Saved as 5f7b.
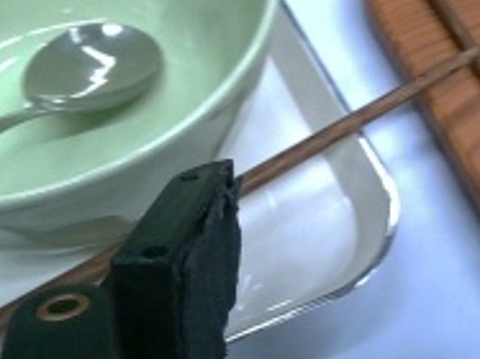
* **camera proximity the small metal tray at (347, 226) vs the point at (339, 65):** the small metal tray at (347, 226)
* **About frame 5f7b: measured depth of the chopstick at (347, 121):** 16.3 cm
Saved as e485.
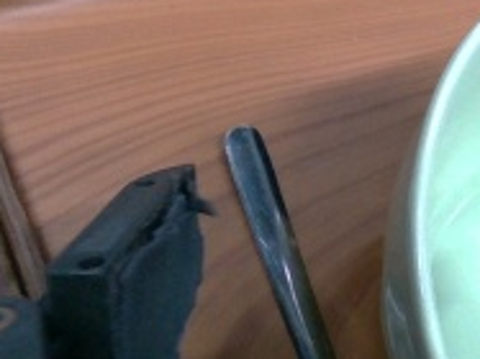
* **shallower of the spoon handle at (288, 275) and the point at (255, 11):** the spoon handle at (288, 275)
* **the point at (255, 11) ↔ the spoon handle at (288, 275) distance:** 7.7 cm
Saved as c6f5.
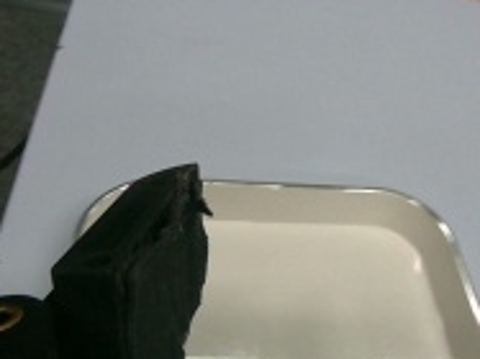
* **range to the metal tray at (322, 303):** 21.9 cm
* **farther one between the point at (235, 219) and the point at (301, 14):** the point at (301, 14)
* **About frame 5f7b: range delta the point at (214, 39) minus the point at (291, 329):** 2.4 cm
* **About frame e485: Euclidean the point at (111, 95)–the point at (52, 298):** 8.5 cm
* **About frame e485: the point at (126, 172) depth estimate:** 13.9 cm
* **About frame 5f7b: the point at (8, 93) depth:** 18.7 cm
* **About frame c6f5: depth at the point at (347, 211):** 24.1 cm
